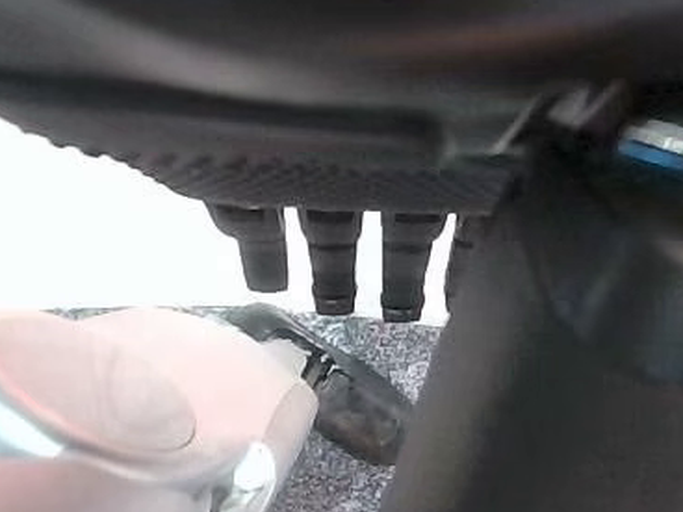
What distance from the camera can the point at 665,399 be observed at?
0.160 feet

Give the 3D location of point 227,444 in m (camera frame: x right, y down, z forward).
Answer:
(-0.040, 0.066, 0.191)

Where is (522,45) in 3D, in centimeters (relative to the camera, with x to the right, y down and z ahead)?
(1.5, -1.7, 5.1)

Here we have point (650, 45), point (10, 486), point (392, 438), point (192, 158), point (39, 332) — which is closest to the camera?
point (650, 45)

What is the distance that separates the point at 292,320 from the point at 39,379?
0.331 meters

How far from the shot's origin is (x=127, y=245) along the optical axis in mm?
489

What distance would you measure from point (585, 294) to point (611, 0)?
0.024 m

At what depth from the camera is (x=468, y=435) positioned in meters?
0.059

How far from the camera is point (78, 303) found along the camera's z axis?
18.79 inches

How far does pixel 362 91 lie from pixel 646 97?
26 mm

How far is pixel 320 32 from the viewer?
0.052 meters

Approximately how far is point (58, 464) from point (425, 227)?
0.108 m

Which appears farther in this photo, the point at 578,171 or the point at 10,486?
the point at 10,486

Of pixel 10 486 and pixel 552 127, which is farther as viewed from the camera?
pixel 10 486

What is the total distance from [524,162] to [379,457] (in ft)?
1.379

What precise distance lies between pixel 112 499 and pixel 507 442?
10.8 cm

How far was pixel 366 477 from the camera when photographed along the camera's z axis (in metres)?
0.464

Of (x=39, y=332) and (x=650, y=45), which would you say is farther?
(x=39, y=332)

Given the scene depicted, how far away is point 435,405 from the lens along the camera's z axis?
0.066m

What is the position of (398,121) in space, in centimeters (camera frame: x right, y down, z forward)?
(0.6, -1.3, 5.9)

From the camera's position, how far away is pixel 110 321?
0.224 metres

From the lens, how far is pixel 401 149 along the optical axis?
0.063 m

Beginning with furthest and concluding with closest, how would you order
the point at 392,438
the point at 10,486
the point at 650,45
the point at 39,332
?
the point at 392,438
the point at 39,332
the point at 10,486
the point at 650,45
